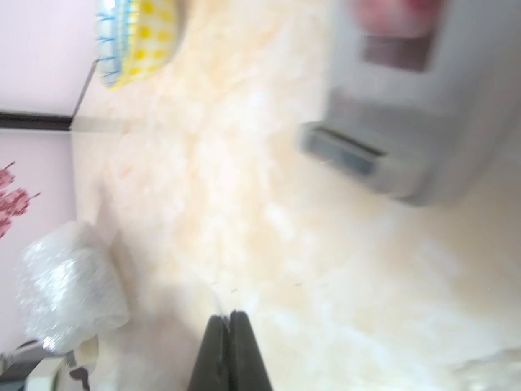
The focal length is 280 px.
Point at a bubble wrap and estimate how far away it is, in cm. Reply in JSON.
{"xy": [70, 296], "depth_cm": 38.5}
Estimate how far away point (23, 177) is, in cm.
71.4
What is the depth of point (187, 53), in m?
0.263
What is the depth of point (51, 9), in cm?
45.2
